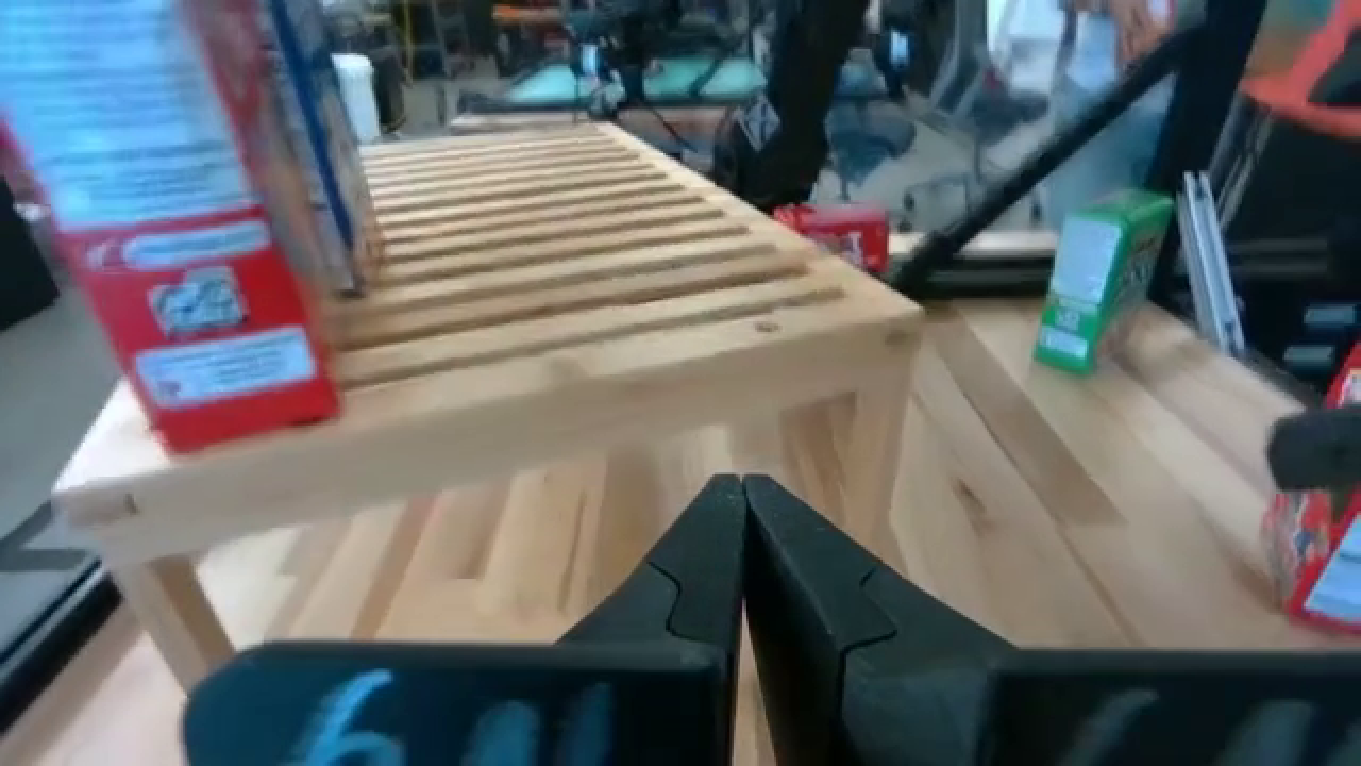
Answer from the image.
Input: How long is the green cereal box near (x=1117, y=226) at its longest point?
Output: 0.132 m.
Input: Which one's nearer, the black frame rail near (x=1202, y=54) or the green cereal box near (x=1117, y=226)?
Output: The green cereal box.
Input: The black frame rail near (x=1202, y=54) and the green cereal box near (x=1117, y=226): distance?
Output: 0.200 m.
